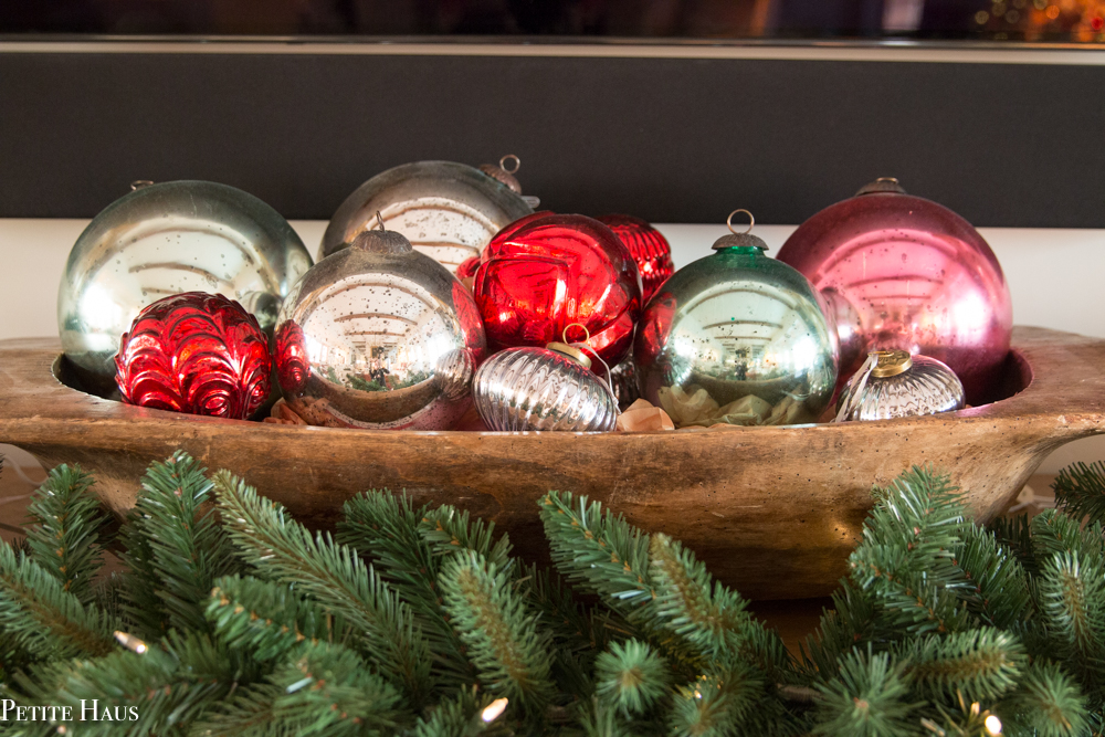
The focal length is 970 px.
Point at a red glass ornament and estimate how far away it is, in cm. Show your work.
Pixel: (908, 284)
Endpoints: (813, 216), (1006, 353)
Span in pixels = √((1006 - 813)² + (353 - 216)²) = 237 px
Real span ≈ 13.8 cm
Depth = focal length × real span / span in pixels = 970 × 13.8 / 237 = 56.5 cm
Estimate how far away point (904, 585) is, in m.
0.37
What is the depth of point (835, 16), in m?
0.79
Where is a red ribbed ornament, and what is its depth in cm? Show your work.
Pixel: (558, 285)
Endpoints: (476, 270), (640, 298)
Span in pixels = √((640 - 476)² + (298 - 270)²) = 166 px
Real span ≈ 9.0 cm
Depth = focal length × real span / span in pixels = 970 × 9.0 / 166 = 52.6 cm
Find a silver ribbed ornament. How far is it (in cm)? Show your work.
Pixel: (543, 391)
Endpoints: (472, 382), (616, 402)
Span in pixels = √((616 - 472)² + (402 - 382)²) = 145 px
Real span ≈ 6.9 cm
Depth = focal length × real span / span in pixels = 970 × 6.9 / 145 = 46.2 cm
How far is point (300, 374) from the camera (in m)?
0.49
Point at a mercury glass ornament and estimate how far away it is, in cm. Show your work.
Pixel: (172, 263)
Endpoints: (58, 303), (287, 223)
Span in pixels = √((287 - 58)² + (303 - 223)²) = 243 px
Real span ≈ 14.2 cm
Depth = focal length × real span / span in pixels = 970 × 14.2 / 243 = 56.7 cm
